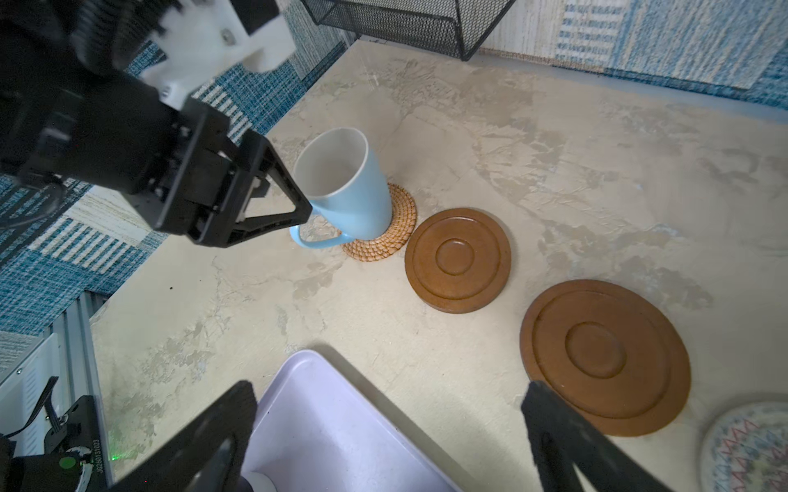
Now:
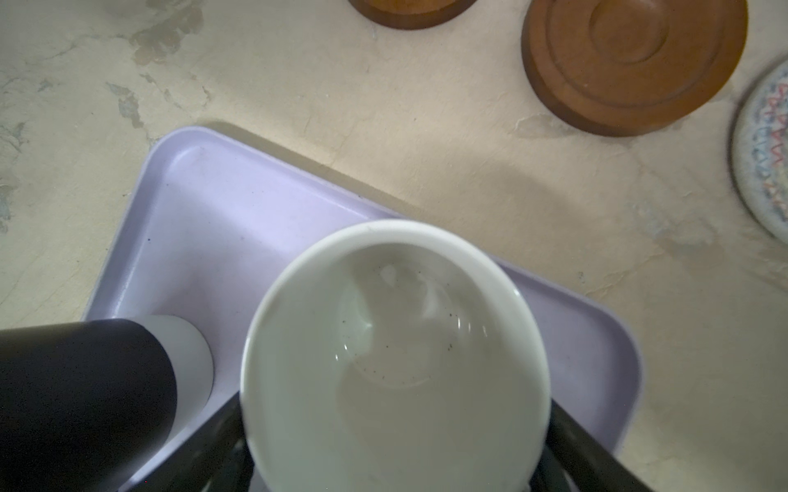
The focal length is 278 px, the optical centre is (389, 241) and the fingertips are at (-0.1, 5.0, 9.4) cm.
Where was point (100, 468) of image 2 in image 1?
out of view
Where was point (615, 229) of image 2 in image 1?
out of view
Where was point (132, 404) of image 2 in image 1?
out of view
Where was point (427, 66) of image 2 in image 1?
[455, 339]
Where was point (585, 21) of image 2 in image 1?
[562, 337]
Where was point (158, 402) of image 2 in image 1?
out of view
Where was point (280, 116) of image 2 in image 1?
[360, 349]
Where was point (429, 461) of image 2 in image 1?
out of view
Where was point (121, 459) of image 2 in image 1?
out of view
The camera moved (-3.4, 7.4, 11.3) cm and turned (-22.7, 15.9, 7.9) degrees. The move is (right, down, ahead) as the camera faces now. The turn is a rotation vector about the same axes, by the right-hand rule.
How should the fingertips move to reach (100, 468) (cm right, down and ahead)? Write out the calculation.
Match in image 1: out of view, so can't triangulate
Depth ≈ 10.9 cm
Right of the camera ≈ -11.4 cm
Down from the camera ≈ 8.4 cm
Offset = (right, down, depth) − fingertips = (-11.4, 8.4, 10.9) − (-0.1, 5.0, 9.4) = (-11.3, 3.4, 1.5) cm
Would the fingertips close on that exact spot? no
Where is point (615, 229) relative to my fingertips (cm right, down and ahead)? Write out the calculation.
Match in image 1: out of view, so can't triangulate
Depth ≈ 15.6 cm
Right of the camera = (x − centre x) × depth ÷ focal length = (615 − 389) × 15.6 ÷ 278 = 12.7 cm
Down from the camera = (y − centre y) × depth ÷ focal length = (229 − 241) × 15.6 ÷ 278 = -0.7 cm
Offset = (right, down, depth) − fingertips = (12.7, -0.7, 15.6) − (-0.1, 5.0, 9.4) = (12.8, -5.7, 6.2) cm
Would the fingertips close on that exact spot? no
